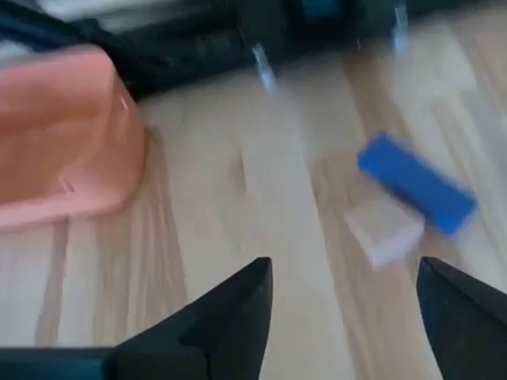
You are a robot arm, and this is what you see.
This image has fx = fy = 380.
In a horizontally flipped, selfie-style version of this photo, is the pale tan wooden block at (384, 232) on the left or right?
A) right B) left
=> B)
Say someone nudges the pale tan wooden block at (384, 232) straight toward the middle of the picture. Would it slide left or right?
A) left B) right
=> A)
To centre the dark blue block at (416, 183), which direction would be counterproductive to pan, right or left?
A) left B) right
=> A)
